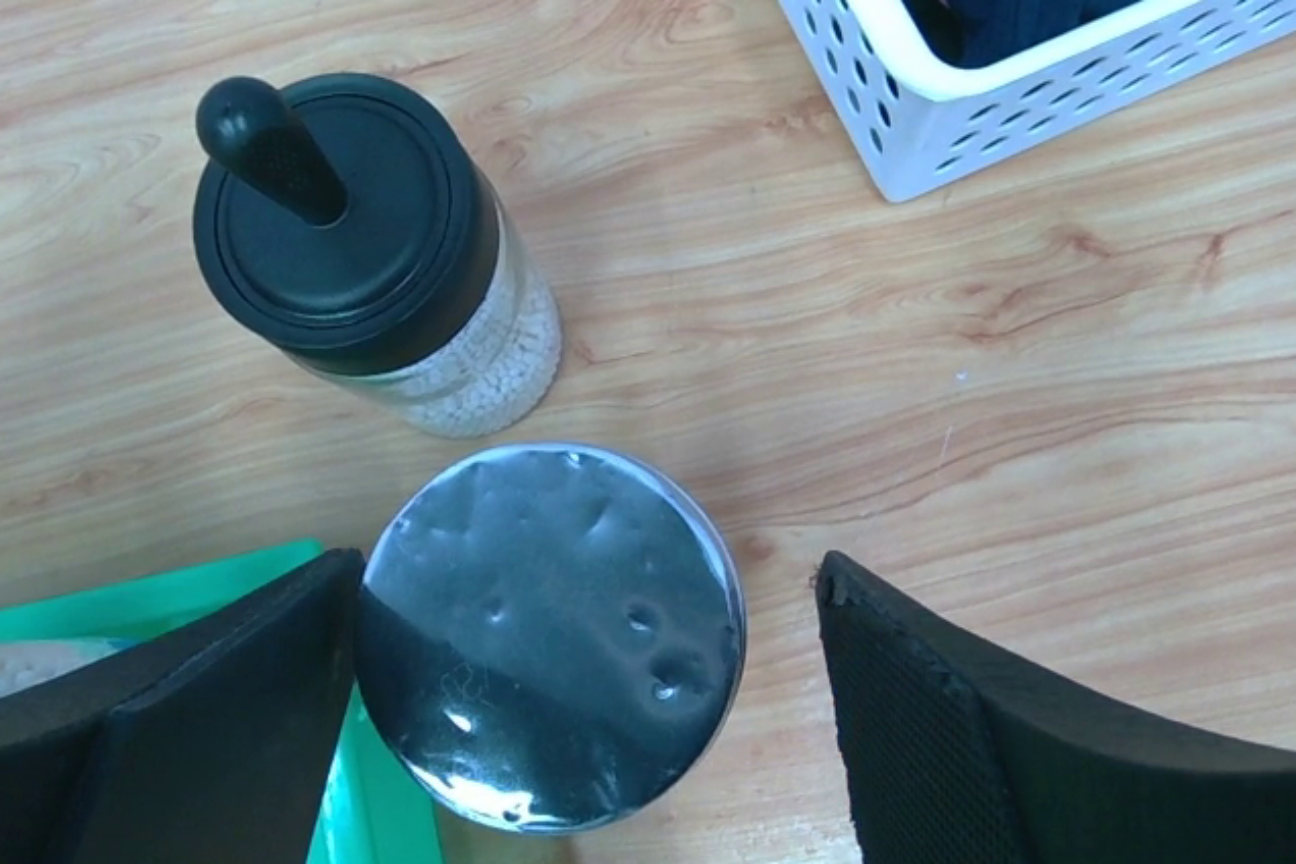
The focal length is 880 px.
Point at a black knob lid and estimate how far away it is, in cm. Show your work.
Pixel: (255, 139)
Opposite edges: (241, 178), (306, 129)
Size in the image = sqrt((306 - 241)**2 + (178 - 129)**2) = 81 px
Physical size ~ 1.4 cm
Depth = focal length * physical size / size in the image = 880 * 1.4 / 81 = 15.2 cm
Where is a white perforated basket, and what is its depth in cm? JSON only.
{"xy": [940, 119], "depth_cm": 21.8}
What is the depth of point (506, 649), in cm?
12.5
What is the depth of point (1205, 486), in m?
0.26
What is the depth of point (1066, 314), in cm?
27.2
